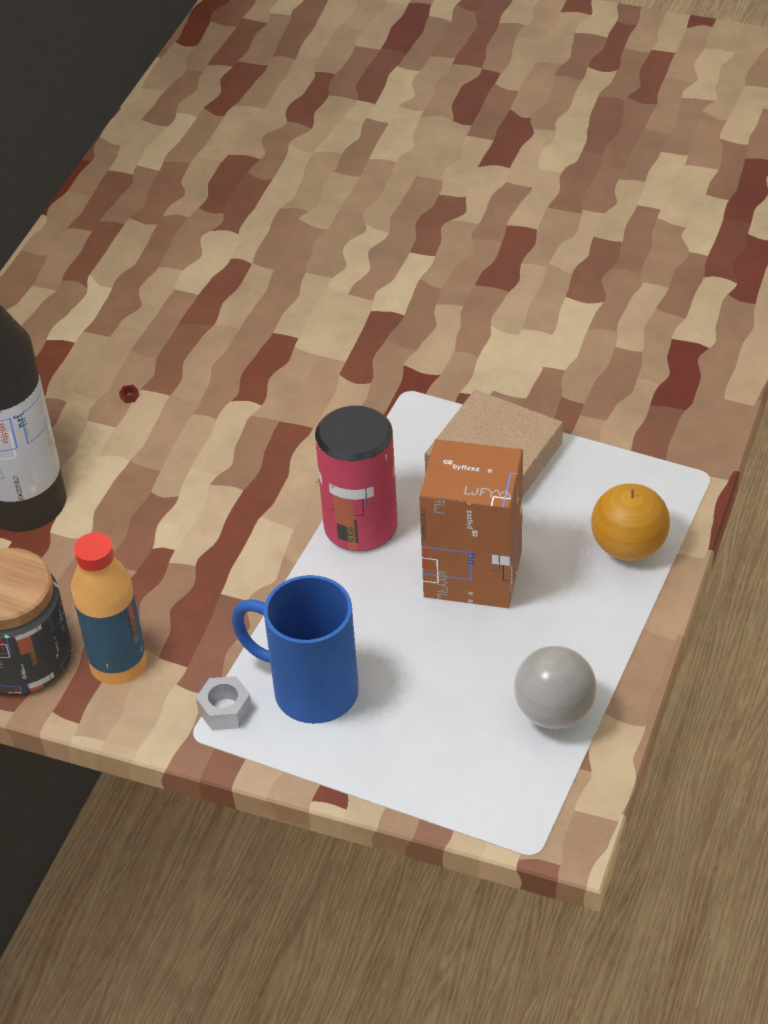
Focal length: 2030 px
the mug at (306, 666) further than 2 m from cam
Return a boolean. false
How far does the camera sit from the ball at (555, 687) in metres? 1.60
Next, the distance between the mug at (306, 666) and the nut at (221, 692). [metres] 0.10
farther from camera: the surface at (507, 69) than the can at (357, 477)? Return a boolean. true
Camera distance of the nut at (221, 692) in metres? 1.67
